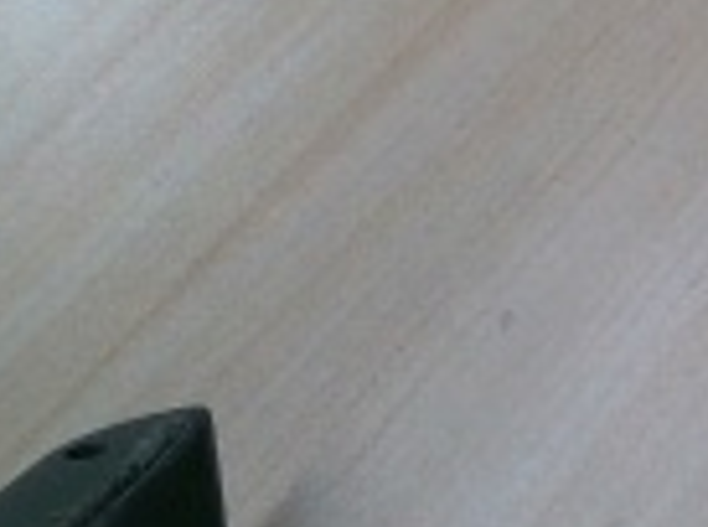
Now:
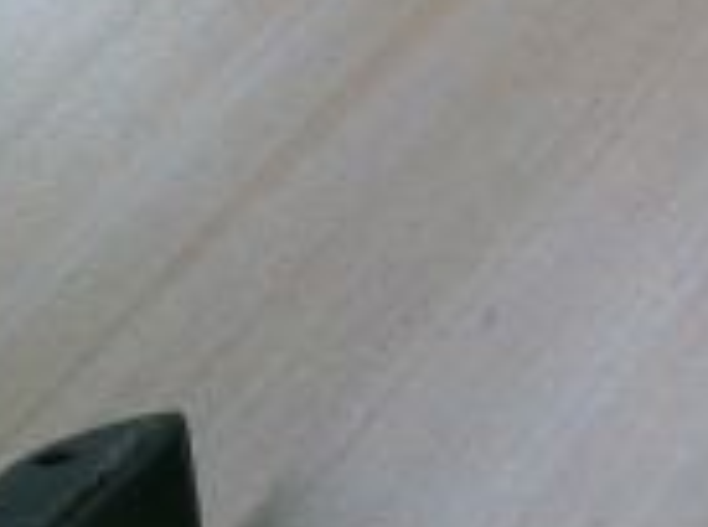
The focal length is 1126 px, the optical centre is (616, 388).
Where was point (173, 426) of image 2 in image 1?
[198, 420]
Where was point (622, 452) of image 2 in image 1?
[638, 453]
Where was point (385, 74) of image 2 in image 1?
[402, 81]
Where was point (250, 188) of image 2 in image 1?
[270, 192]
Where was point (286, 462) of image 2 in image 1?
[306, 462]
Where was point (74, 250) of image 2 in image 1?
[97, 252]
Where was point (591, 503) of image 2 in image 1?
[607, 504]
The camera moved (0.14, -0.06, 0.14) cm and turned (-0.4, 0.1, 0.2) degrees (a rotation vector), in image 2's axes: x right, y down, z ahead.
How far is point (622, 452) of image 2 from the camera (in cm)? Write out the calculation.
In image 1: (638, 453)
Lens distortion: small
Corrected for the turn = (638, 453) rotated by (0.4, -0.1, -0.2) degrees = (636, 445)
Disparity in x = 636 - 622 = 14 px
Pixels from centre = 636 - 616 = 20 px
Depth = (focal length * move right - pixels from centre * move ahead) / disparity = (1126 * 0.14 - 20 * 0.14) / 14 = (157.64 - 2.8) / 14 = 154.84 / 14 = 11.1 cm
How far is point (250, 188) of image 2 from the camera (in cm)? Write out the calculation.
In image 1: (270, 192)
Lens distortion: small
Corrected for the turn = (270, 192) rotated by (0.4, -0.1, -0.2) degrees = (267, 185)
Disparity in x = 267 - 250 = 17 px
Pixels from centre = 267 - 616 = -349 px
Depth = (focal length * move right - pixels from centre * move ahead) / disparity = (1126 * 0.14 - (-349) * 0.14) / 17 = (157.64 - (-48.86)) / 17 = 206.5 / 17 = 12.1 cm
